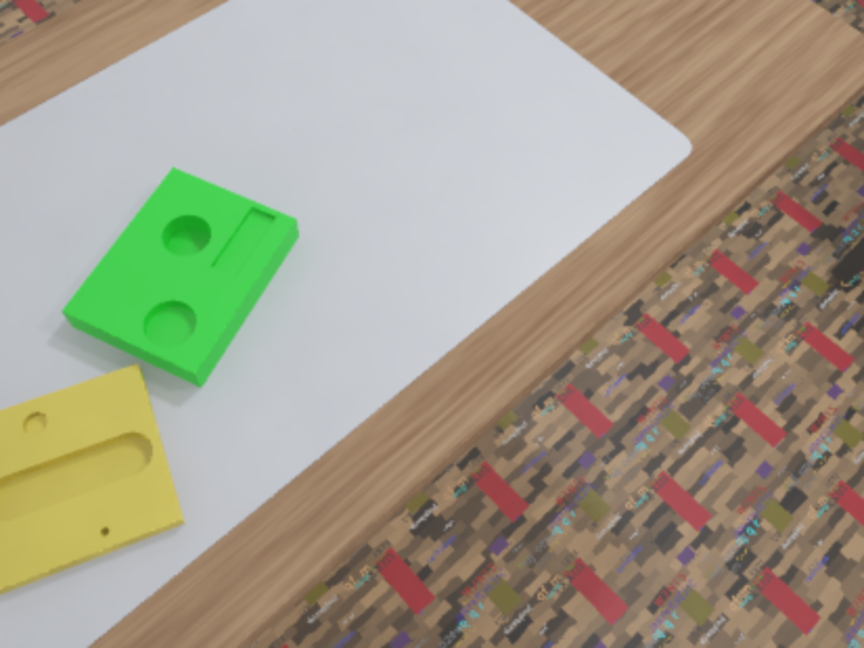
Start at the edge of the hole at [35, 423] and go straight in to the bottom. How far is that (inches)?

about 0.2 inches

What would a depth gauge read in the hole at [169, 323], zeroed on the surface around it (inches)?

about 0.3 inches

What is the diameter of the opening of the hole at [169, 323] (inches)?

about 1.4 inches

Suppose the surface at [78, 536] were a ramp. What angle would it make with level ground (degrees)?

about 0 deg

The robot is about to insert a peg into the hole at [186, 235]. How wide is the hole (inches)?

about 1.4 inches

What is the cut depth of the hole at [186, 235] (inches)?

about 0.7 inches

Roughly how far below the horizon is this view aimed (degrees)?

about 63 deg

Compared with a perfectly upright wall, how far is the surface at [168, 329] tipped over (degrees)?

about 90 deg

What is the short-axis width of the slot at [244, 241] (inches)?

about 0.8 inches

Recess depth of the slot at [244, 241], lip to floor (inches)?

about 0.2 inches

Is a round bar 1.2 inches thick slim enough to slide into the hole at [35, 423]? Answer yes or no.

no

